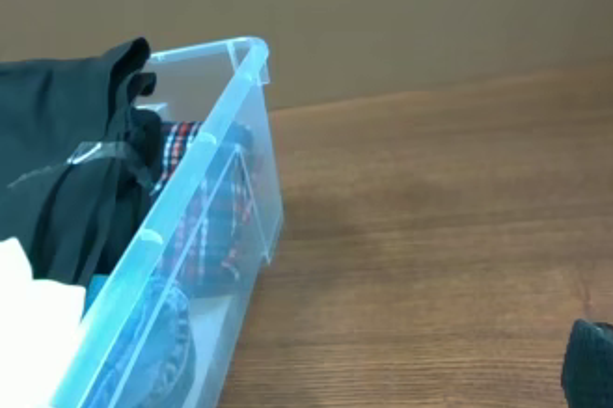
Compute the lateral displacement of the black garment near column 40, row 176 from the center of the fingertips. left by 0.135 m
How much approach distance remains between the fingertips and the black garment near column 40, row 176? roughly 0.210 m
